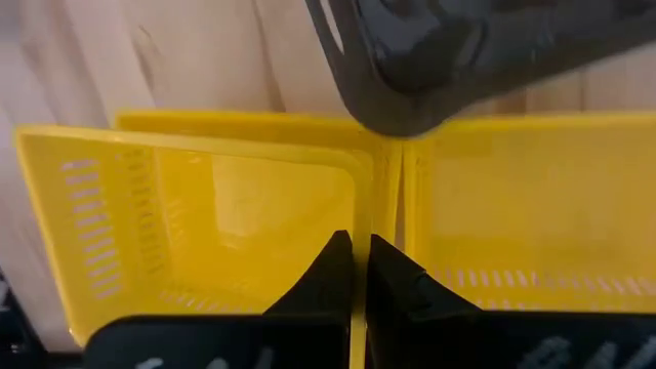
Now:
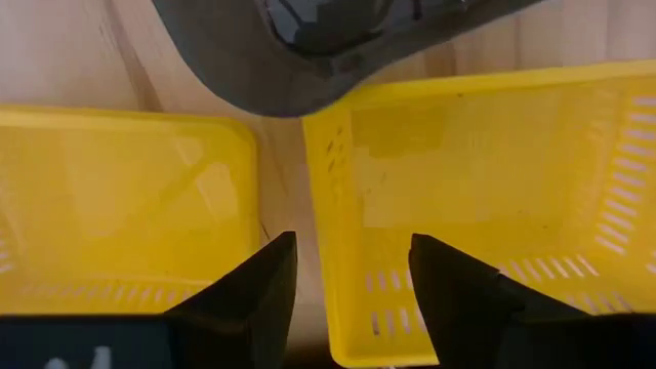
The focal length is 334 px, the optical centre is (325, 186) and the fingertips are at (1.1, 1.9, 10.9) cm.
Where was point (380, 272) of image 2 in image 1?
[448, 272]
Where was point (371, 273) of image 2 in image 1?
[438, 271]
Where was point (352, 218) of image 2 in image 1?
[426, 222]
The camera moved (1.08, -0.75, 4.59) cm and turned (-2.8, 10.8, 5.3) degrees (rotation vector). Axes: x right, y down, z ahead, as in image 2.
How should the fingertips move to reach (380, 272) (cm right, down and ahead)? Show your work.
Match in image 1: (448, 272)
Lens distortion: small
Without the rotation = (448, 272) rotated by (2.8, -10.8, -5.3) degrees = (386, 243)
Parallax in y = 243 - 272 = -29 px
Pixels from centre = 243 - 186 = 57 px
Depth = (focal length * move down - pixels from centre * move ahead) / parallax = (334 * (-0.75) - 57 * 4.59) / (-29) = (-250.5 - 261.63) / (-29) = -512.13 / (-29) = 17.7 cm
Right of the camera = (x - centre x) * depth / focal length = (380 - 325) * 17.7 / 334 = 2.9 cm
Down from the camera = (y - centre y) * depth / focal length = (272 - 186) * 17.7 / 334 = 4.6 cm
From the fingertips = (right, down, depth) - fingertips = (2.9, 4.6, 17.7) - (1.1, 1.9, 10.9) = (1.8, 2.7, 6.8) cm
If I closed now, would that point be between the fingertips? no
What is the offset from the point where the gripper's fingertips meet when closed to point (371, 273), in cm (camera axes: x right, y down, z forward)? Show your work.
Match in image 1: (438, 271)
Lens distortion: small
Without the rotation = (438, 271) rotated by (2.8, -10.8, -5.3) degrees = (377, 243)
Parallax in y = 243 - 273 = -30 px
Pixels from centre = 243 - 186 = 57 px
Depth = (focal length * move down - pixels from centre * move ahead) / parallax = (334 * (-0.75) - 57 * 4.59) / (-30) = (-250.5 - 261.63) / (-30) = -512.13 / (-30) = 17.1 cm
Right of the camera = (x - centre x) * depth / focal length = (371 - 325) * 17.1 / 334 = 2.4 cm
Down from the camera = (y - centre y) * depth / focal length = (273 - 186) * 17.1 / 334 = 4.5 cm
From the fingertips = (right, down, depth) - fingertips = (2.4, 4.5, 17.1) - (1.1, 1.9, 10.9) = (1.3, 2.6, 6.2) cm
If I closed now, would that point be between the fingertips? no
